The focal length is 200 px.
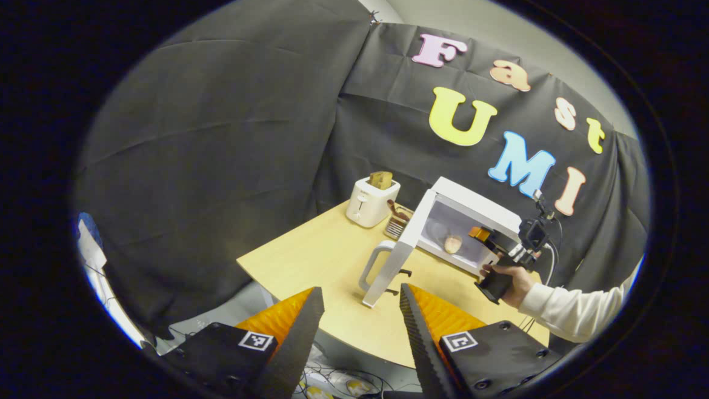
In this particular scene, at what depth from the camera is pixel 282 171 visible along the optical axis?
35.33 inches

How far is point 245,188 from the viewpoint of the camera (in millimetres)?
755

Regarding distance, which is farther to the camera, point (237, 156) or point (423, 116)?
point (423, 116)

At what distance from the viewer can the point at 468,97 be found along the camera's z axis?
0.768 metres

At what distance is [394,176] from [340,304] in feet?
2.732

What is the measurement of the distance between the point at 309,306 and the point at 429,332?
0.078 meters

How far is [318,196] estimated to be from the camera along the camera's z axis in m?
1.240

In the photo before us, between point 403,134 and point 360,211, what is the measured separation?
1.854 ft

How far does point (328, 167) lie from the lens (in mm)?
1200

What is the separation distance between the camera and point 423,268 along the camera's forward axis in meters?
0.615

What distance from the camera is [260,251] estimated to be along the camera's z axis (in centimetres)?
49.0

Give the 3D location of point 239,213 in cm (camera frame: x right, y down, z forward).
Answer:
(-52.9, 6.7, 77.1)

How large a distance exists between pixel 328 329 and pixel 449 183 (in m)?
0.774

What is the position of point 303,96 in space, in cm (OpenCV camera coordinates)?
(-24.4, -55.3, 76.7)

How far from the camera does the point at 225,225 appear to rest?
2.367ft

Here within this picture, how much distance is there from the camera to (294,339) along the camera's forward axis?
6.8cm

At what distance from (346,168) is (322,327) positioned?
3.182 feet

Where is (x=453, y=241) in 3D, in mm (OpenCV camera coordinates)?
(385, 180, 666)

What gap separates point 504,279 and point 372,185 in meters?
0.603

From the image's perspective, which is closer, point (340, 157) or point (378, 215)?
point (378, 215)

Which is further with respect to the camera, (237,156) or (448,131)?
(448,131)

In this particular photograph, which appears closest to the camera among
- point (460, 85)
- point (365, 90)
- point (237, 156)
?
point (237, 156)

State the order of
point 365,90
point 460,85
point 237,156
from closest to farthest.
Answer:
point 237,156, point 460,85, point 365,90
